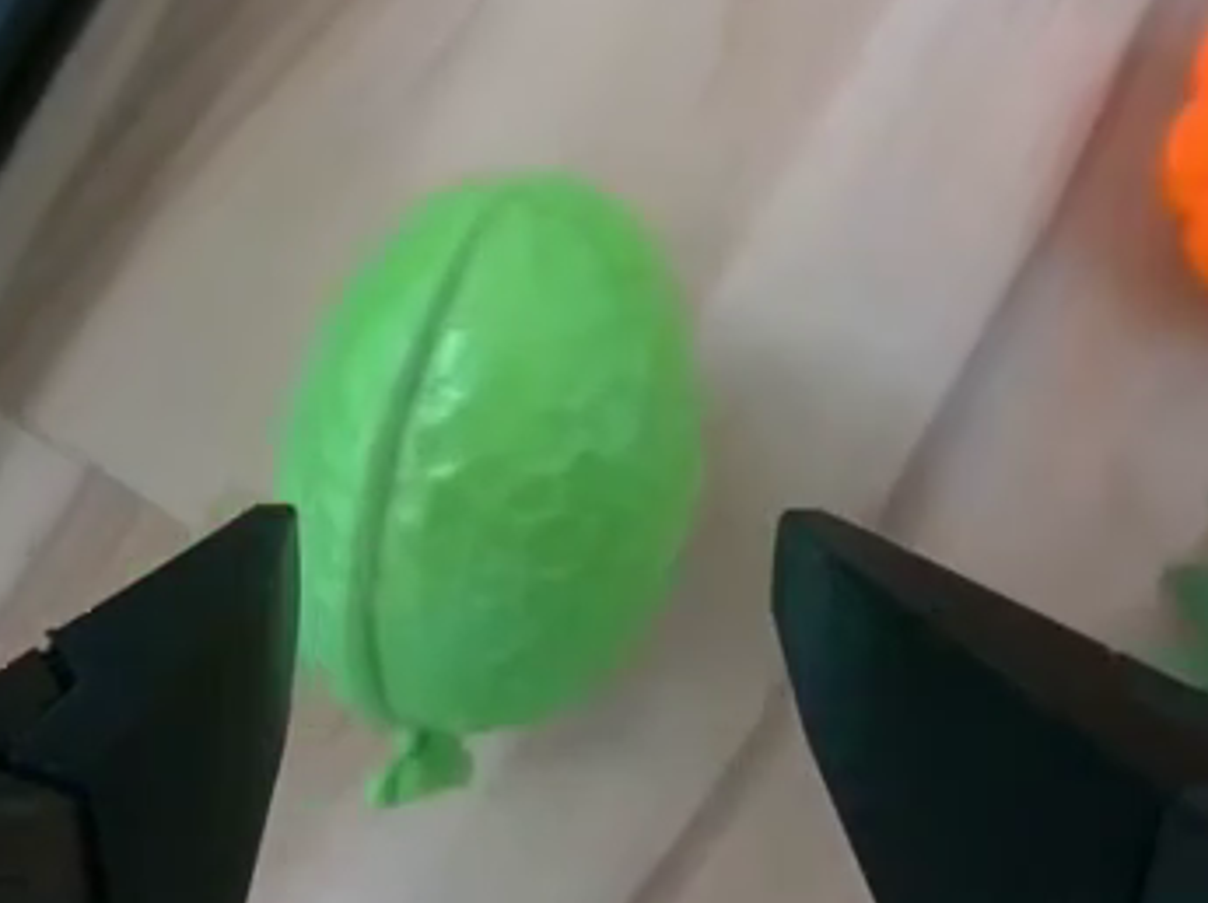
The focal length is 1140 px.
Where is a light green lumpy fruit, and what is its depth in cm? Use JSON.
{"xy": [491, 428], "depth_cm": 11.8}
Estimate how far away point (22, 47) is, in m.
0.16
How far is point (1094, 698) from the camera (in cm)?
6.8
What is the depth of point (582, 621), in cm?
12.7
